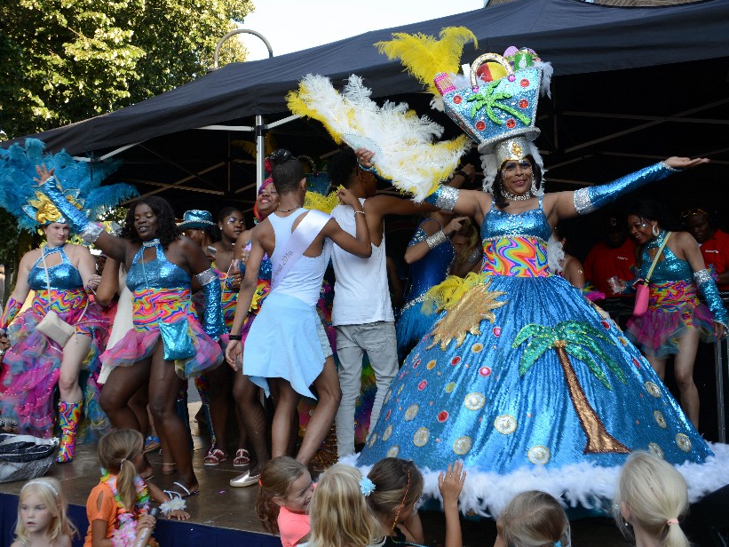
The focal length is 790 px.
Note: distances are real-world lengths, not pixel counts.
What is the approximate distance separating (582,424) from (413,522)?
783 millimetres

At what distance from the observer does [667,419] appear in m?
3.39

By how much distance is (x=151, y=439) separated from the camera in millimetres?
6259

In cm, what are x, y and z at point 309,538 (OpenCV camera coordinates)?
(-19, 93, 280)

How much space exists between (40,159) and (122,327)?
1347 millimetres

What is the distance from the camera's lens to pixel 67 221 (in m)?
5.98

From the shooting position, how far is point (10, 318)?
630 cm

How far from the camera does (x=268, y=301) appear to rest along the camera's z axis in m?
4.20

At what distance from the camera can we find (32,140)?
18.4ft

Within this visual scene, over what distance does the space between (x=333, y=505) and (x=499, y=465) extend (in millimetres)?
786

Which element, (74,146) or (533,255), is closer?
(533,255)

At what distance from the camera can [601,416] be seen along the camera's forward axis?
3.22 m

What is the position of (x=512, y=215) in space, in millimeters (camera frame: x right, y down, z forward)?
(752, -295, 3984)

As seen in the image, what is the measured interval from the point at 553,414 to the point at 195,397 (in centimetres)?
919

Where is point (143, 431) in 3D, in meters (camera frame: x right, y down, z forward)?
(-1.49, 1.06, 5.41)

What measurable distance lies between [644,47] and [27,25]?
11.4m

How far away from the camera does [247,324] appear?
17.0 feet

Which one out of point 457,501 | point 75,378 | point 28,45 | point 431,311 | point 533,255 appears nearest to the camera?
point 457,501

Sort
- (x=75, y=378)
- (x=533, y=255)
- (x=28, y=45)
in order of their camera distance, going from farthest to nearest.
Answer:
(x=28, y=45)
(x=75, y=378)
(x=533, y=255)

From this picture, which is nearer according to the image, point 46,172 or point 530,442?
point 530,442

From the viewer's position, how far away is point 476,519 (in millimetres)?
3159

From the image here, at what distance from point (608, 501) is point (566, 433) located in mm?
316

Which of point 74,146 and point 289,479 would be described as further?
point 74,146
